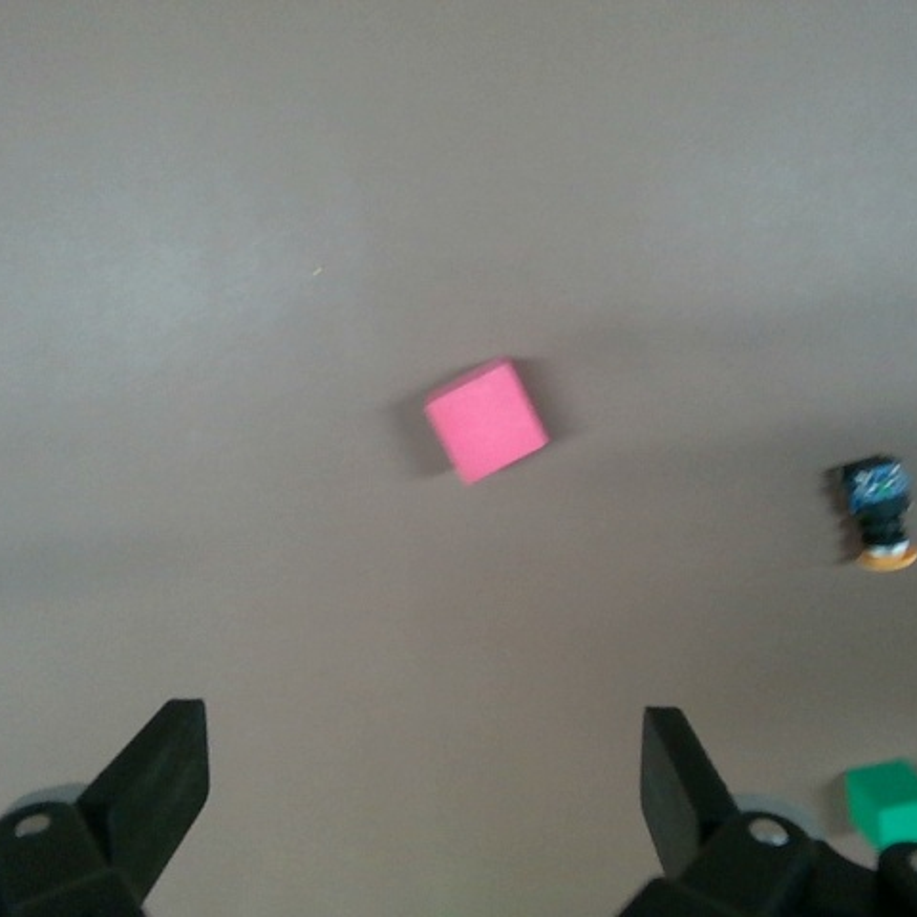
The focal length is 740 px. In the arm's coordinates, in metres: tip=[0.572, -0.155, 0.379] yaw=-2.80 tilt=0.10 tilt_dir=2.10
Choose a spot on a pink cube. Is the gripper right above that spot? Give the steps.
Pink cube: at (486, 421)
Going straight down, the gripper lands at: (448, 456)
Offset right in the picture ~ 0.025 m
Offset up in the picture ~ 0.032 m
Picture right, in the arm's axes = (cos(yaw), sin(yaw)) = (cos(-2.80), sin(-2.80)) = (-0.942, -0.335)
Picture up, in the arm's axes = (-sin(yaw), cos(yaw)) = (0.335, -0.942)
Move = offset right * picture right + offset up * picture up = 0.025 * (-0.942, -0.335) + 0.032 * (0.335, -0.942) = (-0.013, -0.039) m
New position = tip + move = (0.572, -0.155) + (-0.013, -0.039) = (0.559, -0.194) m
Length of the move = sqrt((-0.013)**2 + (-0.039)**2) = 0.041 m
Lined up (within 0.02 m)? 0.041 >= 0.02, so no
